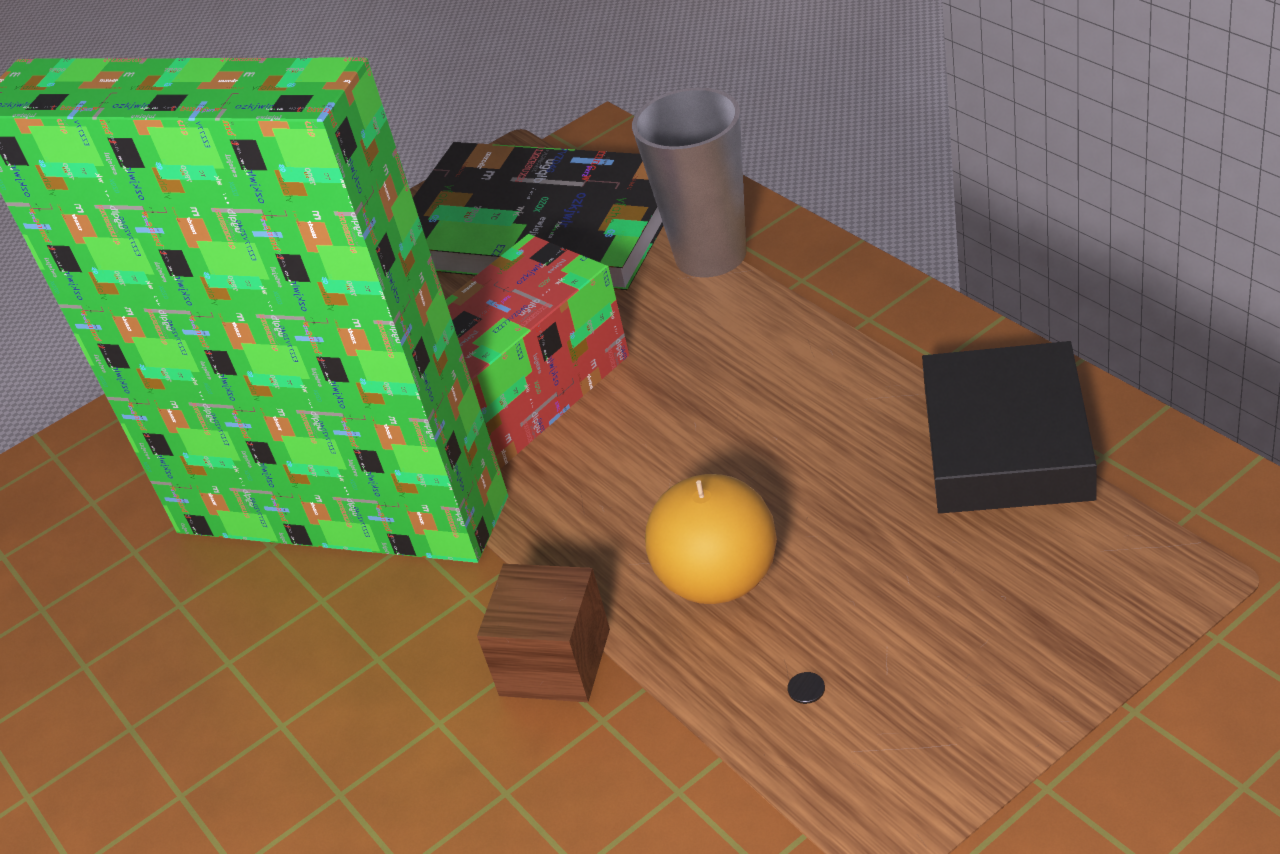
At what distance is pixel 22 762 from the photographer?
89.1cm

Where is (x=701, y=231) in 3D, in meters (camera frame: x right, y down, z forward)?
(0.038, -0.122, 1.059)

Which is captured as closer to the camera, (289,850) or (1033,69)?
(289,850)

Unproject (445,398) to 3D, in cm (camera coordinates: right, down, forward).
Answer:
(-10.1, -1.5, 88.2)

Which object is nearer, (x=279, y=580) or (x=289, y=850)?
(x=289, y=850)

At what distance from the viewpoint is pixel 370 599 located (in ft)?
3.062

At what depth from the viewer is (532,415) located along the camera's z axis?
99.3 cm

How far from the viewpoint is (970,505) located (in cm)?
89.8

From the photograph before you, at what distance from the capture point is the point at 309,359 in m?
0.857

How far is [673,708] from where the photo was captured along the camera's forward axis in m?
0.840

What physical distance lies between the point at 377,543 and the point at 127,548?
0.162 meters

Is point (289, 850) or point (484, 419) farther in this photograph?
point (484, 419)

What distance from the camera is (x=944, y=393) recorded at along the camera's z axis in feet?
3.056

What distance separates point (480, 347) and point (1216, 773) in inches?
17.63

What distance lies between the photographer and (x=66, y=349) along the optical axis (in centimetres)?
269.3

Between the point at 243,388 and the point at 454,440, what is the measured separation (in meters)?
0.113

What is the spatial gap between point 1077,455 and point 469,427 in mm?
320
